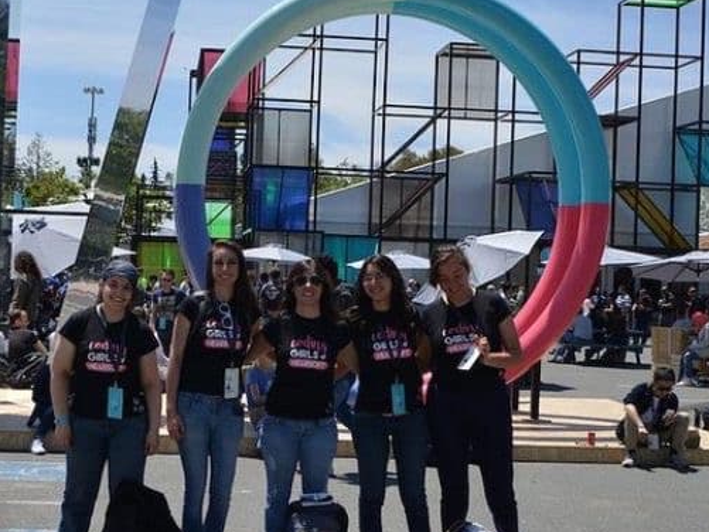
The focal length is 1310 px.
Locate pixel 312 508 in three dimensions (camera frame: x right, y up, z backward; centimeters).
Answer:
(-20, -117, -630)

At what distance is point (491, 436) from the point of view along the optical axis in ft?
21.9

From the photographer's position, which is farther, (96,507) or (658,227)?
(658,227)

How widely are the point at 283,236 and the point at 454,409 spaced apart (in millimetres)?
25130

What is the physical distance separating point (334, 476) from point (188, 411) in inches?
160

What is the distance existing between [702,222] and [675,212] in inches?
77.8

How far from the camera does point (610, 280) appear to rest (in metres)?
38.4

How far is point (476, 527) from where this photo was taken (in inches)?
261

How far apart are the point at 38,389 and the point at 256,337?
468 centimetres

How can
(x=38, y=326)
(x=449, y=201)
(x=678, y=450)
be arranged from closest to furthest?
(x=678, y=450), (x=38, y=326), (x=449, y=201)

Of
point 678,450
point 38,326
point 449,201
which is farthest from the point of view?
point 449,201

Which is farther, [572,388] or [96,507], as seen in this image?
[572,388]

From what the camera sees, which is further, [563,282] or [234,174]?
[234,174]

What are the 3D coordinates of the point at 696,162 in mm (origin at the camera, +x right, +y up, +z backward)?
(9445, 2874, -36697)

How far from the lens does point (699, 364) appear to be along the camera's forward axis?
21.4 metres

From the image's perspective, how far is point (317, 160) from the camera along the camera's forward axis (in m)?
31.5

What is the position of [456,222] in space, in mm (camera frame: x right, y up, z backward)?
(2843, 1207, -36791)

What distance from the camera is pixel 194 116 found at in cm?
1254

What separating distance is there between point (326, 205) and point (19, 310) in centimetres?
2183

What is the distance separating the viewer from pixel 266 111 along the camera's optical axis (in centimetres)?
3104

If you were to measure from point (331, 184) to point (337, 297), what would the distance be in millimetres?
55615

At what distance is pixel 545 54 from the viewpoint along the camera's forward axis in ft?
40.5

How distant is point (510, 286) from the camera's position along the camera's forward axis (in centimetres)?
2821
